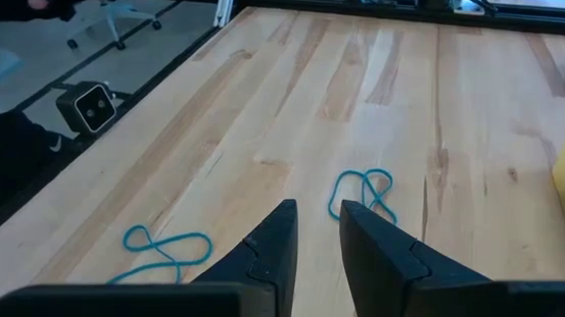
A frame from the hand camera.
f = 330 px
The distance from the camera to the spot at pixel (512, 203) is 29.9 cm.
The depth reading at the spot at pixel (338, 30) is 58.7 cm.
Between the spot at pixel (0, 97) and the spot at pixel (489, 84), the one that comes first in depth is the spot at pixel (489, 84).
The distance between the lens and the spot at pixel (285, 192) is 32.3 cm.
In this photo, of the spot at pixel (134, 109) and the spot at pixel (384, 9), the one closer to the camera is the spot at pixel (134, 109).
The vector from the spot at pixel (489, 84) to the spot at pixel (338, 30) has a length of 26.5 cm.
